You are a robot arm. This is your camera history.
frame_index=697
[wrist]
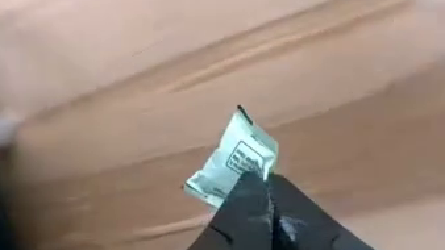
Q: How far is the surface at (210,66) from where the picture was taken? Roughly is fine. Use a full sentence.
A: The estimated depth of the surface at (210,66) from the camera is 139 millimeters.
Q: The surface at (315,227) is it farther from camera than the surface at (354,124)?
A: no
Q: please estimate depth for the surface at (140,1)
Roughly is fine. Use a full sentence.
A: Along the camera's viewing axis, the surface at (140,1) is 141 millimeters out.
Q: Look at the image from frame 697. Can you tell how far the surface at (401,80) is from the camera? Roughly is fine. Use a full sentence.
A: The surface at (401,80) appears at a camera distance of 126 millimeters.
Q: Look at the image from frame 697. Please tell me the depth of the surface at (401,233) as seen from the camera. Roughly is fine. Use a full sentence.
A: The surface at (401,233) sits 133 millimeters from the camera.
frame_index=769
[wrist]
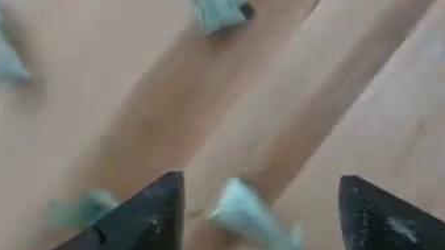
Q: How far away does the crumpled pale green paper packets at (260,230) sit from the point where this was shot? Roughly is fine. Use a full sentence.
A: From the lens, the crumpled pale green paper packets at (260,230) is about 195 millimeters away.
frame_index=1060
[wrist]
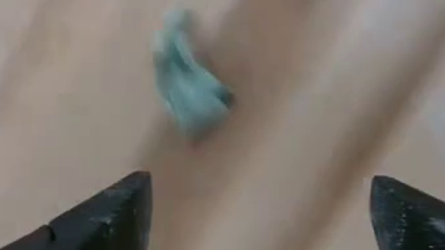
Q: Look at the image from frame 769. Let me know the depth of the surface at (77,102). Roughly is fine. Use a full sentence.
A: The surface at (77,102) has a depth from the camera of 213 millimeters.
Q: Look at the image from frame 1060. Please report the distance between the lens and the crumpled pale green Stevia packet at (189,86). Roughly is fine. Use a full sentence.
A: The image puts the crumpled pale green Stevia packet at (189,86) at a depth of 181 millimeters.
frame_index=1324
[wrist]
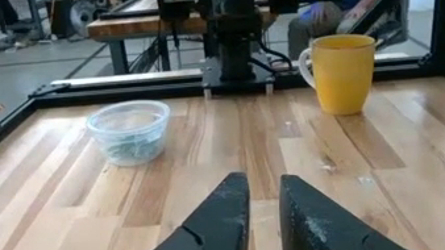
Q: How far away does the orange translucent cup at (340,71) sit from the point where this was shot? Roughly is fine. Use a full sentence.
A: Relative to the camera, the orange translucent cup at (340,71) sits at a depth of 582 millimeters.
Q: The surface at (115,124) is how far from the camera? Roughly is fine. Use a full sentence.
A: From the lens, the surface at (115,124) is about 579 millimeters away.
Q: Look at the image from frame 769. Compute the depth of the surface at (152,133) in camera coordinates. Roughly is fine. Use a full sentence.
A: Seen from the camera, the surface at (152,133) lies at a depth of 207 millimeters.
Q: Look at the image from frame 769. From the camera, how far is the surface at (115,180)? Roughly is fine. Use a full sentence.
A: Along the camera's viewing axis, the surface at (115,180) is 205 millimeters out.
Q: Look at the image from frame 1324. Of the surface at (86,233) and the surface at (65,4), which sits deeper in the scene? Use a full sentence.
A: Measured from the camera, the farther of the surface at (86,233) and the surface at (65,4) is the surface at (65,4).
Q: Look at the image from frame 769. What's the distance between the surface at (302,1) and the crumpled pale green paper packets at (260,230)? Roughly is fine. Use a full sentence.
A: The distance separating the surface at (302,1) and the crumpled pale green paper packets at (260,230) is roughly 114 millimeters.
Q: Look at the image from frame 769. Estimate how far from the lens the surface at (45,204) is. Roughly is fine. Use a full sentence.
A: Seen from the camera, the surface at (45,204) lies at a depth of 205 millimeters.
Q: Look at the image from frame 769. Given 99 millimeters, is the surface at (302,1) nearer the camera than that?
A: no
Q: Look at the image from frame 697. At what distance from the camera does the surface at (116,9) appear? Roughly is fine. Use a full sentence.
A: The surface at (116,9) sits 144 millimeters from the camera.
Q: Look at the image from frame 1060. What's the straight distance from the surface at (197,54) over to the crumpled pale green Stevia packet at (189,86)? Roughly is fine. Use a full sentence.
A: The 3D distance between the surface at (197,54) and the crumpled pale green Stevia packet at (189,86) comes to 14 millimeters.
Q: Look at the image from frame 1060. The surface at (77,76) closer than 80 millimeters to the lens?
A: no
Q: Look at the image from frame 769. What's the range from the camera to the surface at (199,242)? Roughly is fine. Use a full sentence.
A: The distance from the camera to the surface at (199,242) is 197 millimeters.
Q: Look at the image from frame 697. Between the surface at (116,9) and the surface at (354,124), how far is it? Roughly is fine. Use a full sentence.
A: The straight-line distance between the surface at (354,124) and the surface at (116,9) is 87 millimeters.
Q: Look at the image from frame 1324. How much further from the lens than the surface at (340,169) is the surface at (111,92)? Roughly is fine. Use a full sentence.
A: Relative to the camera, the surface at (111,92) is deeper than the surface at (340,169) by 291 millimeters.
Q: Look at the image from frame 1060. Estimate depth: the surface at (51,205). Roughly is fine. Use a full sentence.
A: The distance from the camera to the surface at (51,205) is 191 millimeters.
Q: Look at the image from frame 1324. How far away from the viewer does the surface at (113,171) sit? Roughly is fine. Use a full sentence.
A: Measured from the camera, the surface at (113,171) is 518 millimeters away.
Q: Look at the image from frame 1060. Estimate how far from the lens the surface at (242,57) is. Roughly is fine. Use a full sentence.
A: The estimated depth of the surface at (242,57) from the camera is 181 millimeters.
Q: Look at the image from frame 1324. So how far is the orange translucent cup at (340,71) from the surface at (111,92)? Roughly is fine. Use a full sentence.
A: The direct distance between the orange translucent cup at (340,71) and the surface at (111,92) works out to 405 millimeters.
